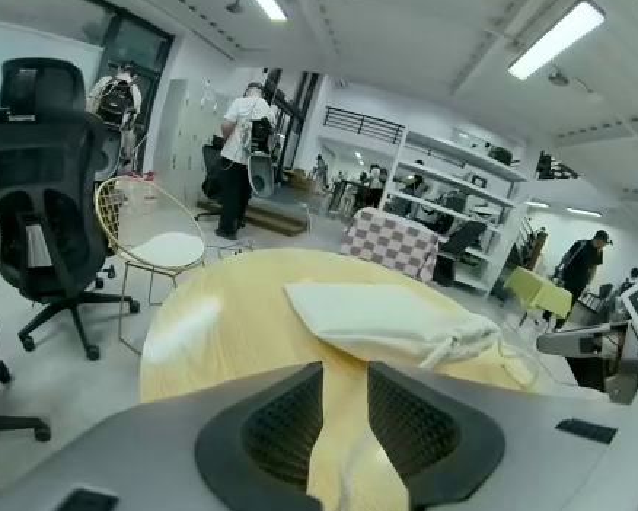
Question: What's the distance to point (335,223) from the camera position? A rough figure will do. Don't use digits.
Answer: four hundred sixty-six centimetres

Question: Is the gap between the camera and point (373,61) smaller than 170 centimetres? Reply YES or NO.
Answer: NO

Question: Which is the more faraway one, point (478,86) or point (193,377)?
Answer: point (478,86)

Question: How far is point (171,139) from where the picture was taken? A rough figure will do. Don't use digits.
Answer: two hundred sixty-four centimetres

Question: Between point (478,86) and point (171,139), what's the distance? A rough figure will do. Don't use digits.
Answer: four hundred forty-nine centimetres

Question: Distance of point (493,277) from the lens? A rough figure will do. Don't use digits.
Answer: two hundred eighty-four centimetres

